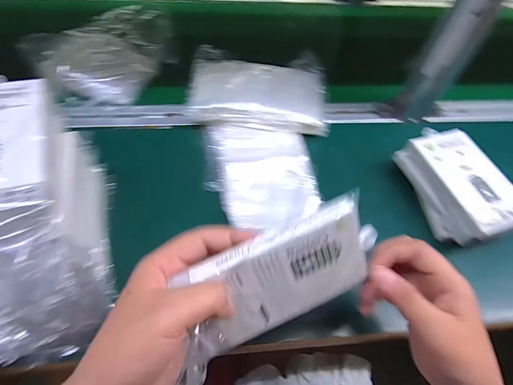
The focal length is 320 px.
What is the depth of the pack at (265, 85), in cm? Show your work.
Edges: (189, 80), (325, 96)
Physical size: about 20.1 cm
Apparent size = sqrt((325 - 189)^2 + (96 - 80)^2) = 137 px
Depth = focal length * physical size / apparent size = 320 * 20.1 / 137 = 46.9 cm
